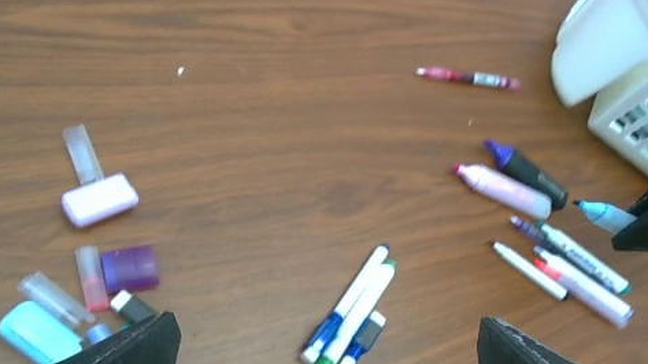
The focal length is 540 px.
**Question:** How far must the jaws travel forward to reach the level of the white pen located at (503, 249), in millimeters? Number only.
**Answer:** 220

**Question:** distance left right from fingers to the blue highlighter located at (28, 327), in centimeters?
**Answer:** left 17.0

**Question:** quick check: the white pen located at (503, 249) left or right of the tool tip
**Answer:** right

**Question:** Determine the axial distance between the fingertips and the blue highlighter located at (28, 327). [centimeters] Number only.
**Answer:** 7.8

